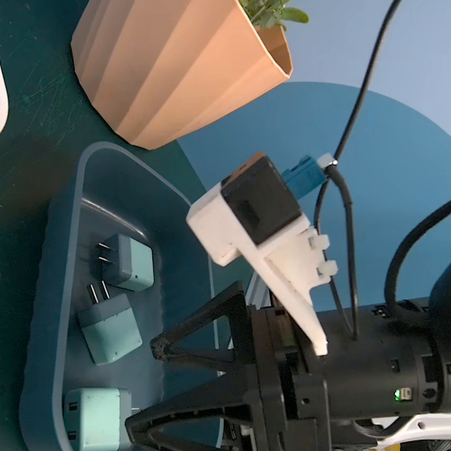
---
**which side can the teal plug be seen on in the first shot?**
left

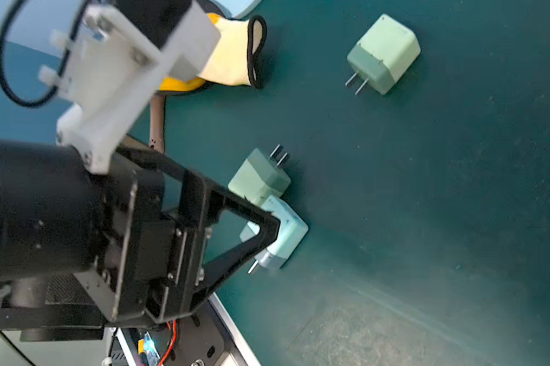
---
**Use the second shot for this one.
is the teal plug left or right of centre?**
right

